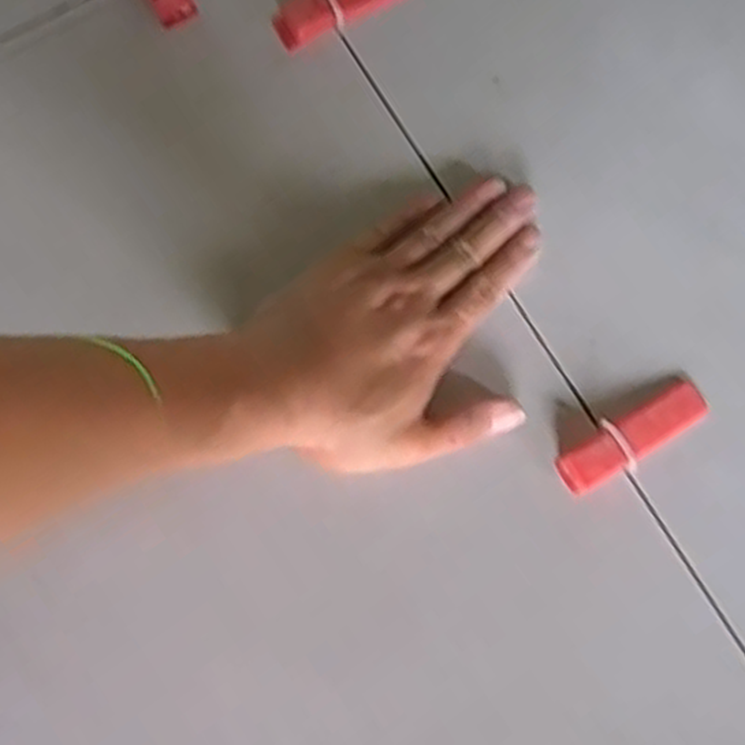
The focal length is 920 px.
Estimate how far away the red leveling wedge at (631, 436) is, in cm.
47.1
